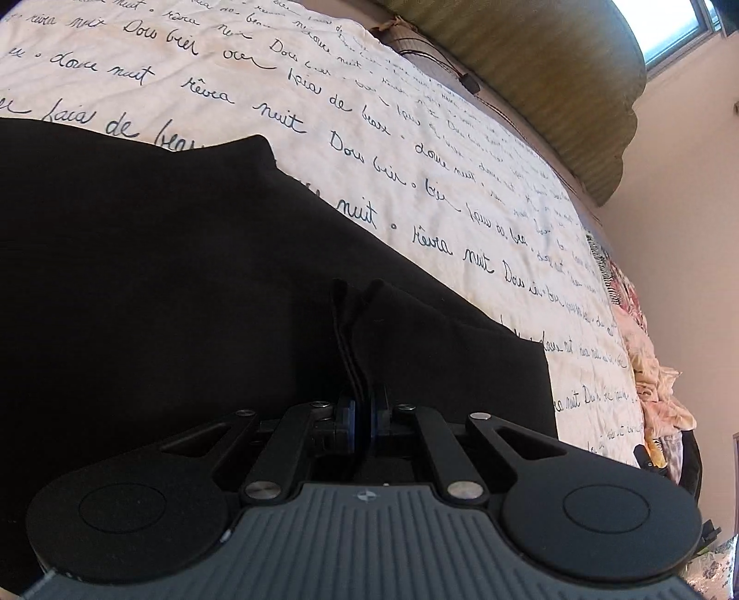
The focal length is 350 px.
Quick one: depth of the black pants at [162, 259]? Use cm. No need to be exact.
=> roughly 13 cm
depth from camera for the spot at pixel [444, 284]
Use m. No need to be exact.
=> roughly 0.24 m
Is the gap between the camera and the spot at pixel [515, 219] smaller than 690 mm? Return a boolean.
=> true
